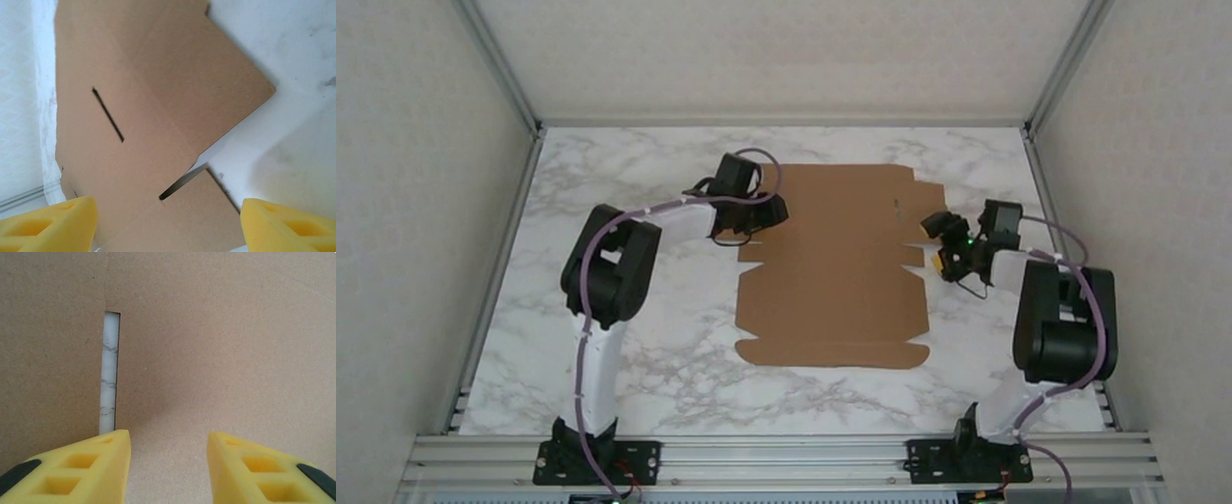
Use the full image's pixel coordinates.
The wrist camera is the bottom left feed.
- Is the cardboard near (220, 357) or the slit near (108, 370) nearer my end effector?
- the slit
